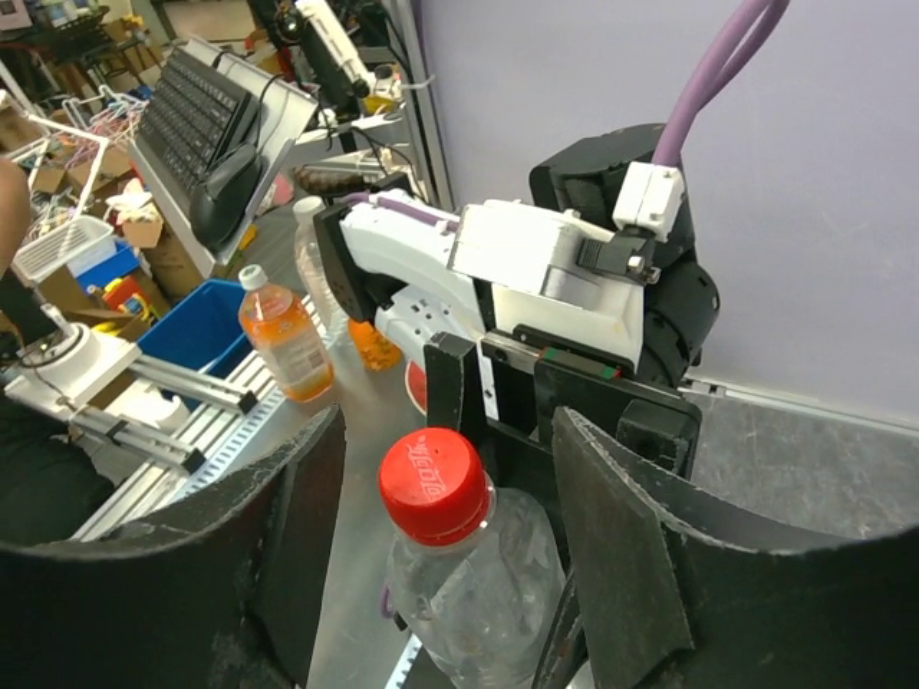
distance camera the red cap
A rough figure will do.
Approx. 15 centimeters
Distance, please: fingertips to the bottle at column 474, row 570. A rough figure will do.
Approx. 5 centimeters
